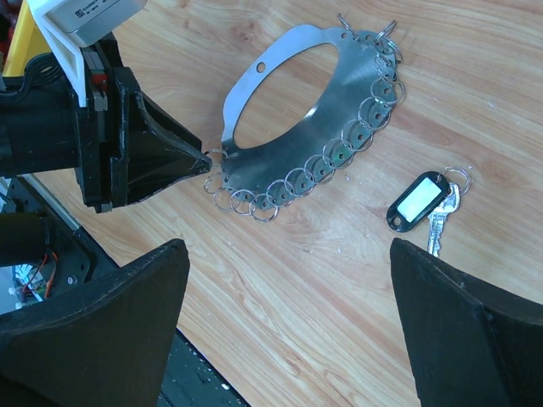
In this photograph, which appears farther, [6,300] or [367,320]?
[6,300]

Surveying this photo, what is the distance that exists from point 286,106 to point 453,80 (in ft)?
0.410

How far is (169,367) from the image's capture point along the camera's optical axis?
36.4cm

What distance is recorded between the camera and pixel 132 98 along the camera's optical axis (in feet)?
0.702

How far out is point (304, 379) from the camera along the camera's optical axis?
29.1 centimetres

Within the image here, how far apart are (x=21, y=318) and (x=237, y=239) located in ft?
0.830

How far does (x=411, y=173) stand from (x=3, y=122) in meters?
0.245

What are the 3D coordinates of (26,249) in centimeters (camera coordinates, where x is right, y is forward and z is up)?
(-27.9, 43.1, -5.2)

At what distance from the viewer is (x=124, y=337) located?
95mm

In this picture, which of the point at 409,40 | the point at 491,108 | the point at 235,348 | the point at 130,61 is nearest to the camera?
the point at 491,108

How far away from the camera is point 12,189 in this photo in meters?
0.507

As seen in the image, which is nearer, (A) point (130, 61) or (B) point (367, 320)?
(B) point (367, 320)

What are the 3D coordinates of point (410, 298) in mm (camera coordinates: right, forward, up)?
(46, 119, -31)

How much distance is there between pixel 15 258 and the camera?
428 millimetres

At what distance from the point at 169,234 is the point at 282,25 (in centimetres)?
21.8

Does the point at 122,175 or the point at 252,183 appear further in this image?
the point at 252,183

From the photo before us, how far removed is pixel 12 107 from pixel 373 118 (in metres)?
0.221

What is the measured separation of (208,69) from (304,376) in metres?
0.278

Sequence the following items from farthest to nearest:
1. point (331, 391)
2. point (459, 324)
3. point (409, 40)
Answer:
1. point (331, 391)
2. point (409, 40)
3. point (459, 324)

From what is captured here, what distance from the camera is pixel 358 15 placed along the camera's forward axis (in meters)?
0.267

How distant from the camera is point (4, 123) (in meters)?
0.205

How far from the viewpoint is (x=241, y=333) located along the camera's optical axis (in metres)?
0.322

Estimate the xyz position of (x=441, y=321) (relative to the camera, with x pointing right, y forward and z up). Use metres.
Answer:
(0.045, 0.094, -0.031)
